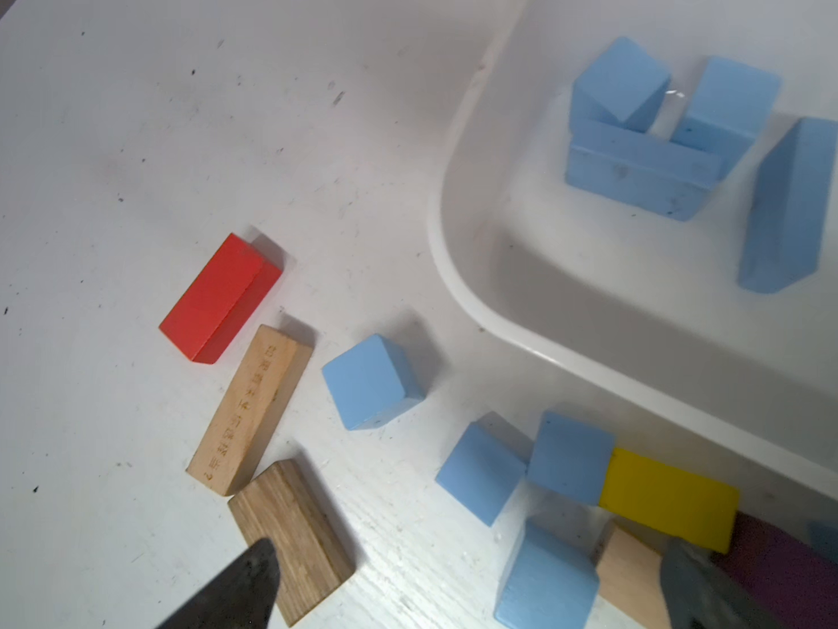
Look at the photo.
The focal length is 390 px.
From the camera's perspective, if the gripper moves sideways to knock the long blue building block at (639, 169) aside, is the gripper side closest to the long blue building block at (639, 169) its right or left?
right
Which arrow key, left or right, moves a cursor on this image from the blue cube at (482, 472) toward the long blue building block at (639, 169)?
right
